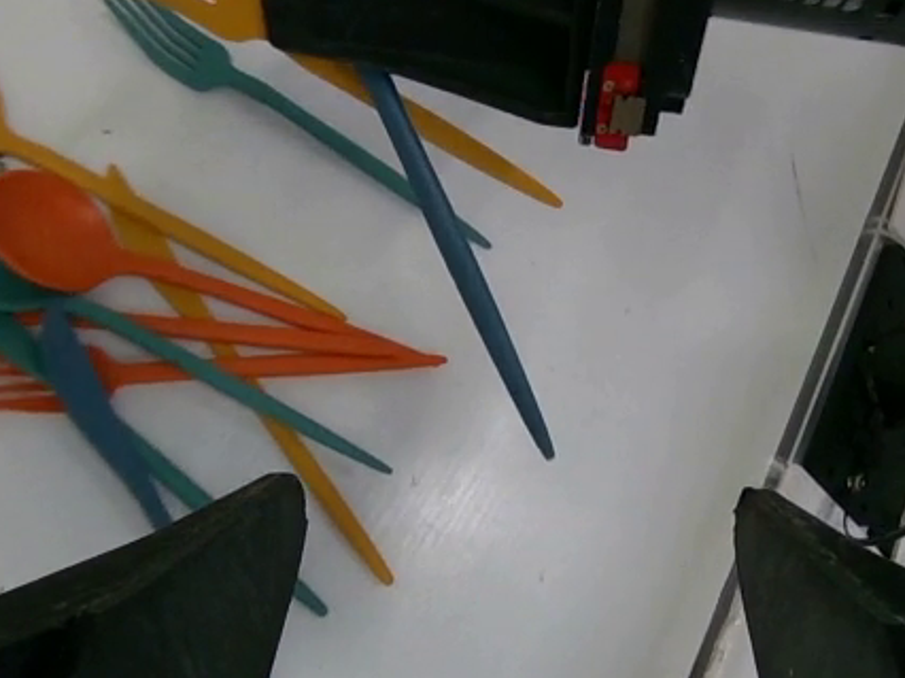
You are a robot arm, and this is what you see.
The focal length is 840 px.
* **claw tip to the teal fork located at 173,45 distance:** 10.2 inches
* **lateral correction for the teal spoon handle located at 83,307:** left
* **the teal spoon handle located at 83,307 ahead of fingertips along the gripper's axis:** 4.6 inches
